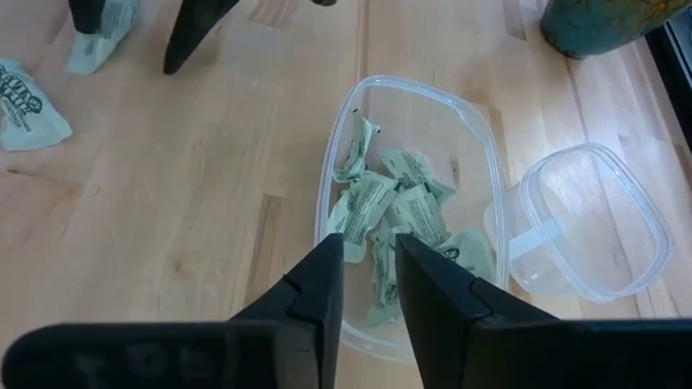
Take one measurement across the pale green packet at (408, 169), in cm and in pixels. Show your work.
Actual size ~ 4.8 cm
Opposite edges: (388, 150), (444, 203)
Size in the image = sqrt((444 - 388)**2 + (203 - 150)**2) = 77 px
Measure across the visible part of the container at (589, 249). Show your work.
Actual size ~ 9.3 cm
Opposite edges: (514, 276), (642, 190)
Size in the image = sqrt((642 - 514)**2 + (276 - 190)**2) = 154 px
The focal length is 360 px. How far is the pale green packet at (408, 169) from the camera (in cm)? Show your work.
Depth = focal length * actual size / size in the image = 360 * 4.8 / 77 = 22.4 cm
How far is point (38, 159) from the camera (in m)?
0.173
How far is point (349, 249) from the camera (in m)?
0.197
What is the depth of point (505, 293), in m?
0.070
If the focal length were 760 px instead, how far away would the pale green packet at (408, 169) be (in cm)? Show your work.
Depth = focal length * actual size / size in the image = 760 * 4.8 / 77 = 47.4 cm
